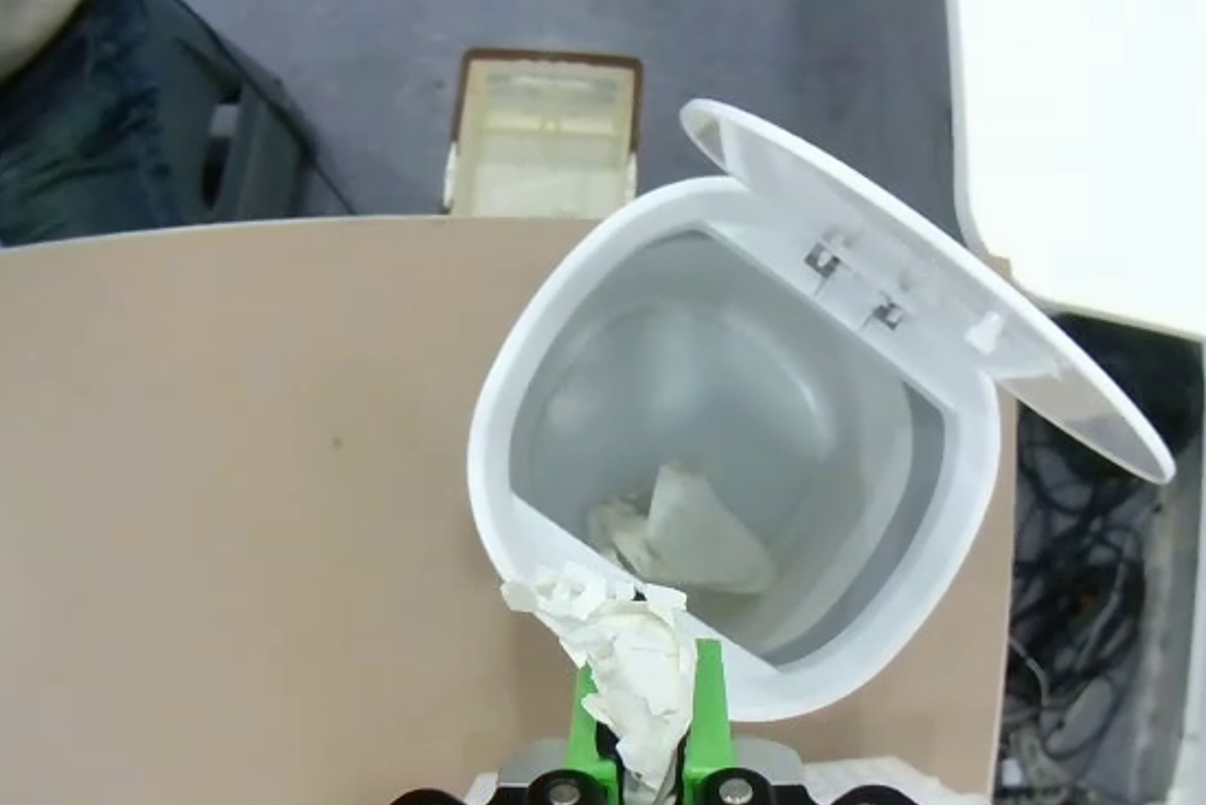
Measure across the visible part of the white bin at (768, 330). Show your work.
Physical size ≈ 13.3 cm
Edges: (555, 269), (949, 585)
Apparent size = √((949 - 555)² + (585 - 269)²) = 505 px
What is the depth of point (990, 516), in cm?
35.6
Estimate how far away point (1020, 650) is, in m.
1.297
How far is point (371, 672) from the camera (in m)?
0.320
